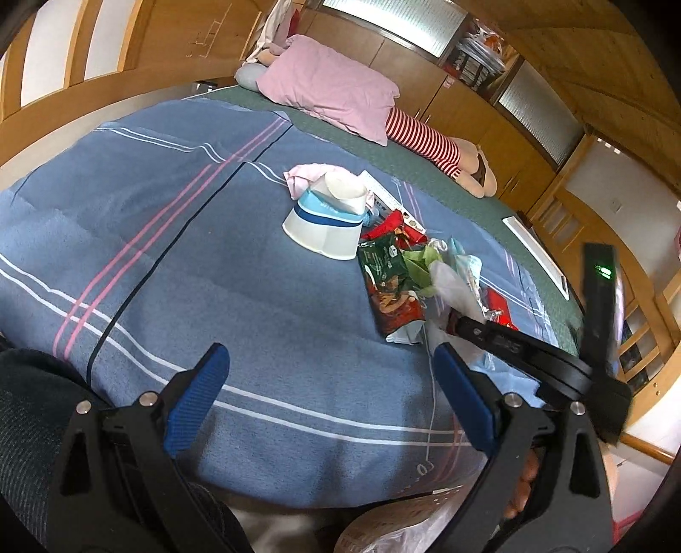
pink pillow pixel ... (332, 85)
blue blanket position in the image ... (179, 272)
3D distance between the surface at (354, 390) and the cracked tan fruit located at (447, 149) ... not in view
the surface at (185, 126)–the surface at (408, 344) distance ... 51 cm
pixel of the striped plush toy ... (430, 136)
snack wrapper pixel ... (390, 289)
